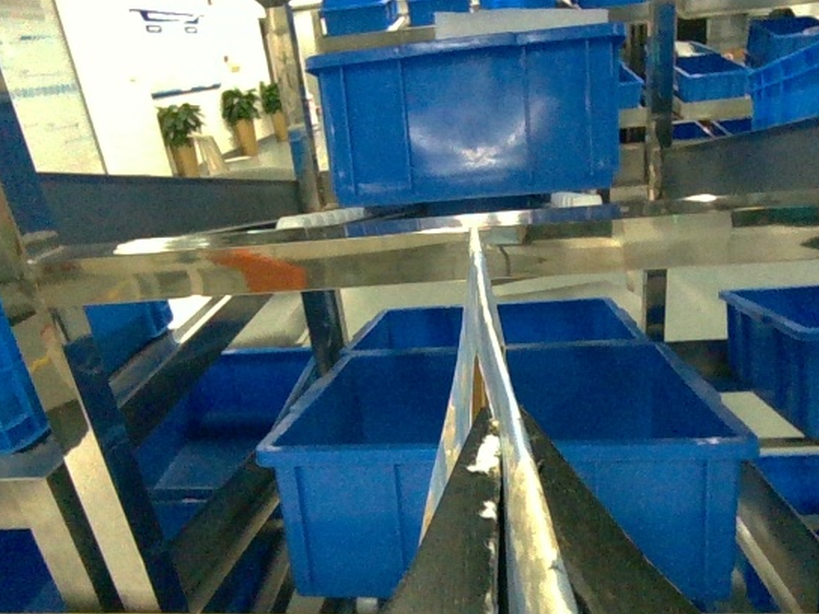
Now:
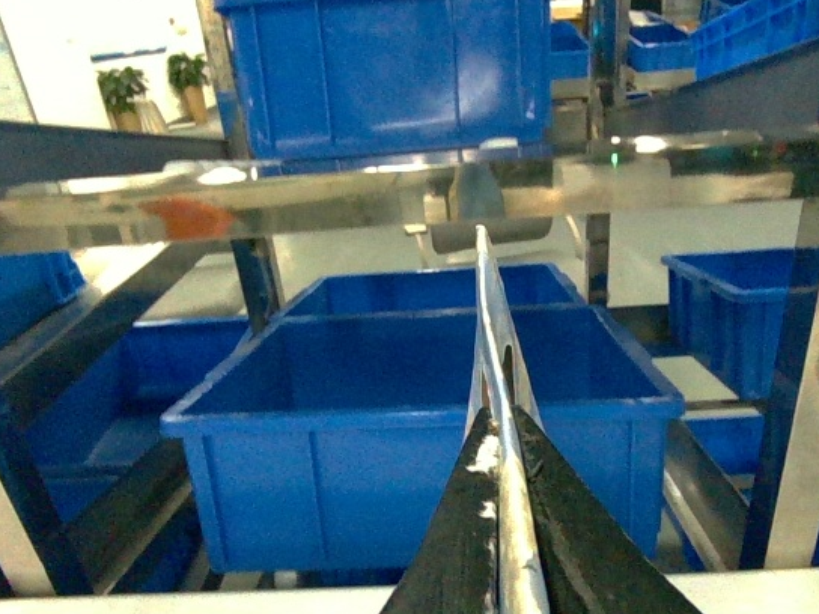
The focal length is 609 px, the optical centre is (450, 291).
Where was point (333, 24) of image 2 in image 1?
[414, 81]
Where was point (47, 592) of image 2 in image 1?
[152, 607]
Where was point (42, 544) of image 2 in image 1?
[151, 564]
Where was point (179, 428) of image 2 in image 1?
[273, 458]
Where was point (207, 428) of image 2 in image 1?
[298, 458]
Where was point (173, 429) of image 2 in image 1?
[267, 459]
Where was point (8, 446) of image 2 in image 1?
[126, 472]
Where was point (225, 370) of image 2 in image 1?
[306, 403]
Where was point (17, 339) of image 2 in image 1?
[119, 371]
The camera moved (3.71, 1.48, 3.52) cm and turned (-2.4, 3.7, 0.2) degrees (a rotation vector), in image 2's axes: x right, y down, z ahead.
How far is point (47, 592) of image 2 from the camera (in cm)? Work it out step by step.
Same point in image 1: (152, 607)
Lens distortion: too large to triangulate
Estimated depth ≈ 51.6 cm
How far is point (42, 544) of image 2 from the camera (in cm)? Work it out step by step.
Same point in image 1: (151, 564)
Lens distortion: too large to triangulate
Estimated depth ≈ 50.6 cm
